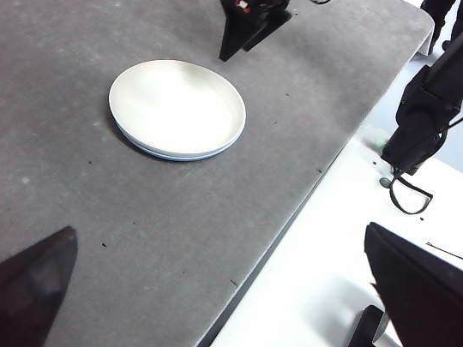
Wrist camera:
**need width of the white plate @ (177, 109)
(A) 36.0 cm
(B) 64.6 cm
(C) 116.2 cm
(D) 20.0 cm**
(D) 20.0 cm

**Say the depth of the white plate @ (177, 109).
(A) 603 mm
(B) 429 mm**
(A) 603 mm

